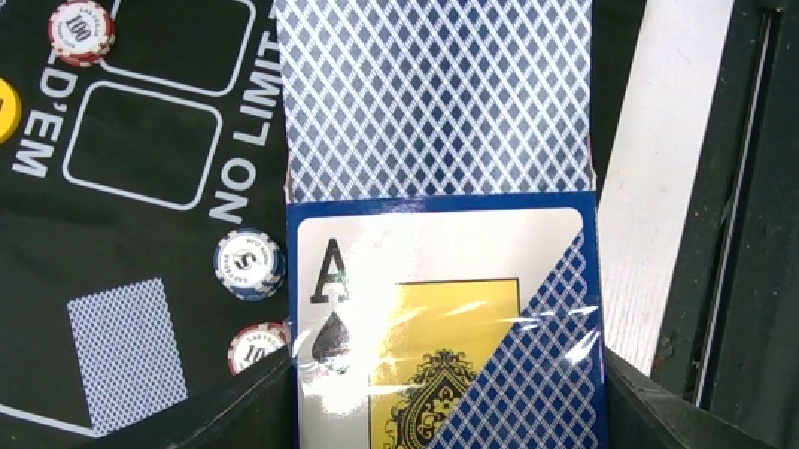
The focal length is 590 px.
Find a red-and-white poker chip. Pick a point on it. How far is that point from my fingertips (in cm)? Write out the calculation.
Where the fingertips would meet: at (454, 354), depth: about 14.9 cm
Red-and-white poker chip: at (81, 30), depth: about 38.1 cm
Ahead = object depth - fingertip depth = 38.1 - 14.9 = 23.2 cm
Right of the fingertips: about -25.3 cm
Down from the fingertips: about -18.5 cm
Straight-line distance = sqrt(ahead^2 + right^2 + down^2) = sqrt(23.2^2 + (-25.3)^2 + (-18.5)^2) = 39.0 cm
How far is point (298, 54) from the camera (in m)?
0.13
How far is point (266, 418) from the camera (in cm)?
10.8
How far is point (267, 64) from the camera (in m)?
0.39
